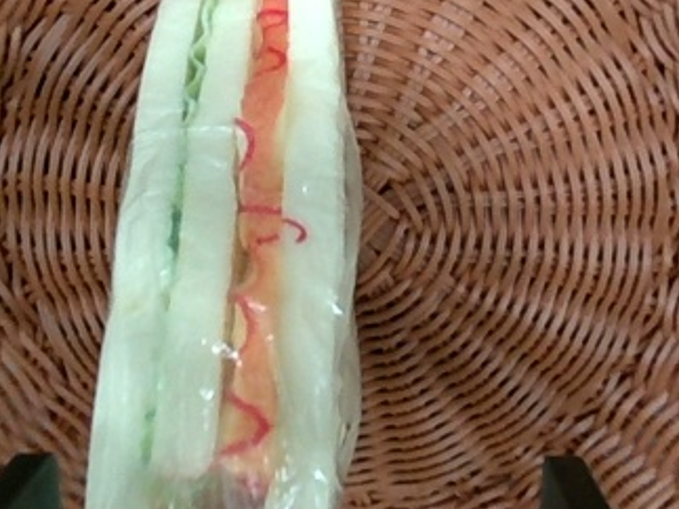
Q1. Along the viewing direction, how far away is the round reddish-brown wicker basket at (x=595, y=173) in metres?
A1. 0.250m

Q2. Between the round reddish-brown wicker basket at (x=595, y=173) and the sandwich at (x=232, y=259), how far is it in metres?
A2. 0.129m

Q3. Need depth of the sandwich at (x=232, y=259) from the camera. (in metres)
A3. 0.177m

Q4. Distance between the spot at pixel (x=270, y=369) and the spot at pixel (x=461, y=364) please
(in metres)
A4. 0.119m

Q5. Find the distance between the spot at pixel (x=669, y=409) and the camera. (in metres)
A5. 0.256m

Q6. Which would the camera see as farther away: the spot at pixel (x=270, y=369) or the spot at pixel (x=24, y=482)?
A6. the spot at pixel (x=270, y=369)

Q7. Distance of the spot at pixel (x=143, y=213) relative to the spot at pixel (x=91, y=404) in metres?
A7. 0.125m

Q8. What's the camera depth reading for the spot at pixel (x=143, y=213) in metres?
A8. 0.184m

